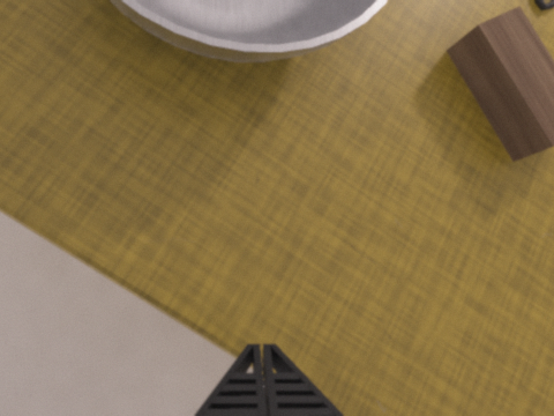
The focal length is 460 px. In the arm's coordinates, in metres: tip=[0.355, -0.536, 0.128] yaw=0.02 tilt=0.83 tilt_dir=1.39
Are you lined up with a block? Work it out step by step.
Block: pixel (518, 84)
Spot straight below the gripper: (222, 340)
Gap right in the image ≈ 0.135 m
Gap up in the image ≈ 0.111 m
Image right, in the arm's axes = (cos(yaw), sin(yaw)) = (cos(0.02), sin(0.02)) = (1.000, 0.020)
Image up, in the arm's axes = (-sin(yaw), cos(yaw)) = (-0.020, 1.000)
Move = gap right × image right + gap up × image up = 0.135 × (1.000, 0.020) + 0.111 × (-0.020, 1.000) = (0.133, 0.114) m
Target = tip + move = (0.355, -0.536) + (0.133, 0.114) = (0.488, -0.422) m
Distance to move = √(0.133² + 0.114²) = 0.175 m
Lined up (within 0.02 m)? 0.175 ≥ 0.02, so no
